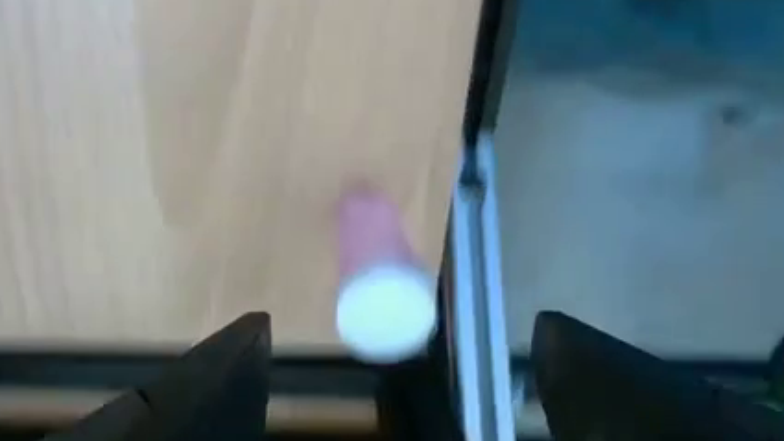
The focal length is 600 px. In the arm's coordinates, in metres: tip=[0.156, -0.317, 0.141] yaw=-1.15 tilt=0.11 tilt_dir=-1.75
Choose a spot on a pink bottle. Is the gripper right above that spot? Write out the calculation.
Pink bottle: pixel (379, 277)
Going straight down, the gripper lands at: (347, 175)
Gap right in the image ≈ 0.002 m
Gap up in the image ≈ -0.008 m
Image right, in the arm's axes = (cos(yaw), sin(yaw)) = (cos(-1.15), sin(-1.15)) = (0.408, -0.913)
Image up, in the arm's axes = (-sin(yaw), cos(yaw)) = (0.913, 0.408)
Move = gap right · image right + gap up · image up = 0.002 · (0.408, -0.913) + (-0.008) · (0.913, 0.408) = (-0.006, -0.005) m
New position = tip + move = (0.156, -0.317) + (-0.006, -0.005) = (0.150, -0.322) m
Length of the move = √((-0.006)² + (-0.005)²) = 0.008 m
Lined up (within 0.02 m)? 0.008 < 0.02, so yes
